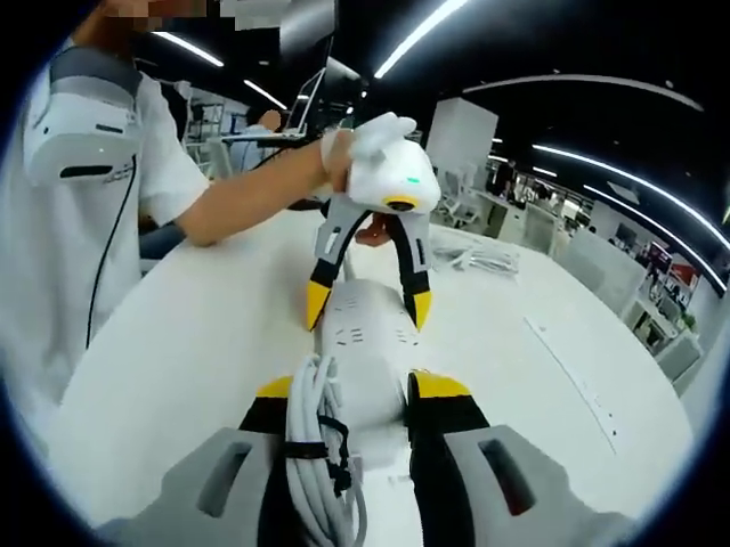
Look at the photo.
> Has the spot at (359,325) got more than 0.1 metres of space between it and the camera? Reply YES or NO.
YES
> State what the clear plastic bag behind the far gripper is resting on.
The clear plastic bag is on the white table.
> How distant is the spot at (359,325) from the spot at (368,393)? Answer in m.
0.07
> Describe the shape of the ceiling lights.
long and thin
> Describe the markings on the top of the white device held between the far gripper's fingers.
small dark slits
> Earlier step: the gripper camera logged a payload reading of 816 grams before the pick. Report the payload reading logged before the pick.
816 grams
